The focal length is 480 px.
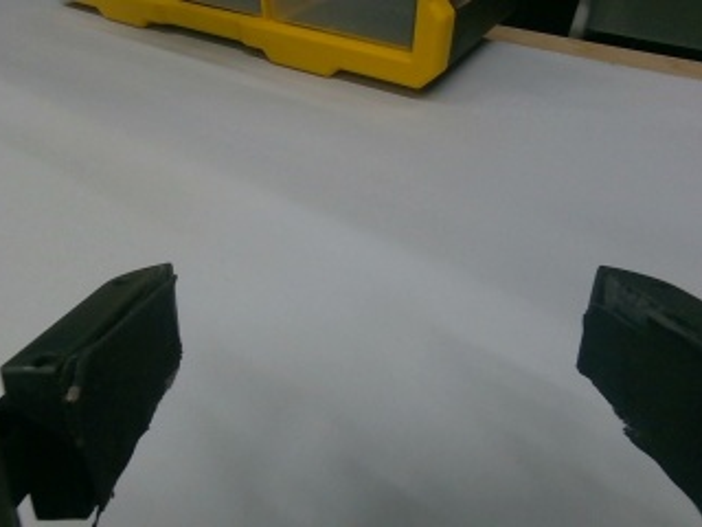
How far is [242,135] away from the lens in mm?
271

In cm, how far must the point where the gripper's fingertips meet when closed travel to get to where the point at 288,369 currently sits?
5.9

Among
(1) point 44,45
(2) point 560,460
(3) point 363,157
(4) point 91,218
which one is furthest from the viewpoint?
(1) point 44,45

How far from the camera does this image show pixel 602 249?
20.4 centimetres

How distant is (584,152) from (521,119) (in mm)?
44

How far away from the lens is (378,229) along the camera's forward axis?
0.693ft

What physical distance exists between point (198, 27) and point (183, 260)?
0.255 metres

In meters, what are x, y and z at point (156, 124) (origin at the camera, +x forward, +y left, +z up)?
(0.279, 0.116, 0.083)

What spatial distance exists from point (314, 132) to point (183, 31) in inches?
8.05

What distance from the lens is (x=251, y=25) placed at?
1.103ft

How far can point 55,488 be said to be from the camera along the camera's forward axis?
0.206 feet

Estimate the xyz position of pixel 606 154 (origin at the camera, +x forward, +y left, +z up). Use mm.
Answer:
(258, -135, 58)

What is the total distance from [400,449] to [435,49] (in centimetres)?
22.5

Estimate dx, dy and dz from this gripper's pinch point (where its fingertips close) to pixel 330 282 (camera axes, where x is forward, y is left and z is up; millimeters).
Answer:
(75, 12, 1)

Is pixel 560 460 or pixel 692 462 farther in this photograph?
pixel 560 460

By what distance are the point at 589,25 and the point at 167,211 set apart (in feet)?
5.675

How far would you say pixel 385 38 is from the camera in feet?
0.972

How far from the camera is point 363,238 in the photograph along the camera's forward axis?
8.15 inches

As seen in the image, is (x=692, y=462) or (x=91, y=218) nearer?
(x=692, y=462)

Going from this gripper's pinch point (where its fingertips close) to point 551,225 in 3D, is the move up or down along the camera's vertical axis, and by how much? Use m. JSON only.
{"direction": "up", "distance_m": 0.026}

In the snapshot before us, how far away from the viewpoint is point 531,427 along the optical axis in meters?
0.146

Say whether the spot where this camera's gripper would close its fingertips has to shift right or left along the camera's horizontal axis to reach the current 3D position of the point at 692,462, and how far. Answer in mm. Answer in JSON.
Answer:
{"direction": "right", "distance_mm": 45}

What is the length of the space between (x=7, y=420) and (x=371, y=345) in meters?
0.119

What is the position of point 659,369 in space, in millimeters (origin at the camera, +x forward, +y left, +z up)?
(74, -47, -16)

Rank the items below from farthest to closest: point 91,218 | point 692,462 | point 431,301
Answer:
point 91,218 → point 431,301 → point 692,462

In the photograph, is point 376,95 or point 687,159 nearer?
point 687,159

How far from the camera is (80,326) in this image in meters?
0.066
